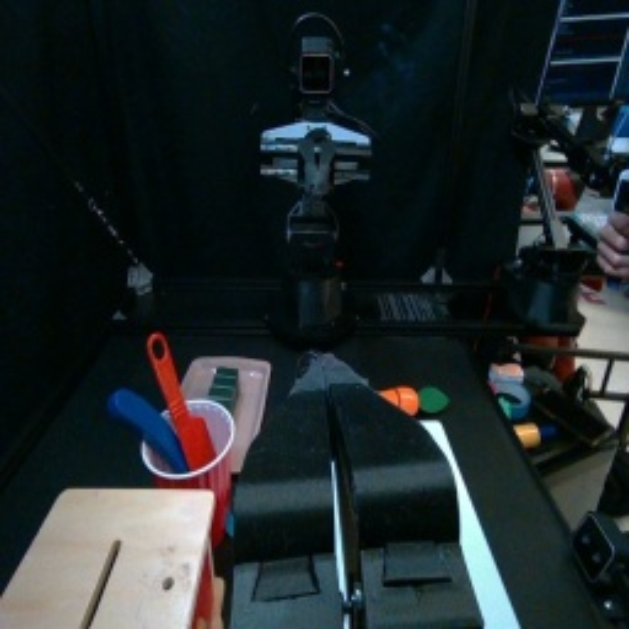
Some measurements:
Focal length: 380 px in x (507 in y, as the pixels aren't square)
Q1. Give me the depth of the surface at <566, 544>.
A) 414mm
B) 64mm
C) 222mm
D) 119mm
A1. A)

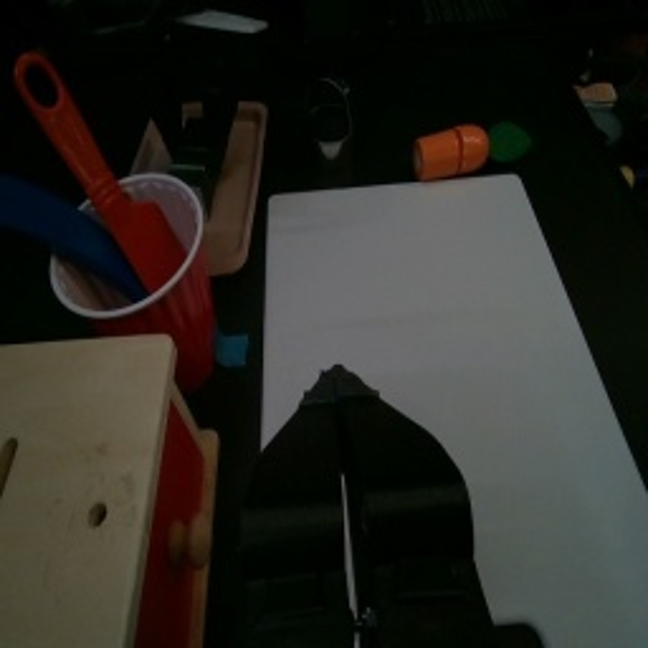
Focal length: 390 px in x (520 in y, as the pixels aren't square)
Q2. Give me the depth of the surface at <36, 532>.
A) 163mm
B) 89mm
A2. A)

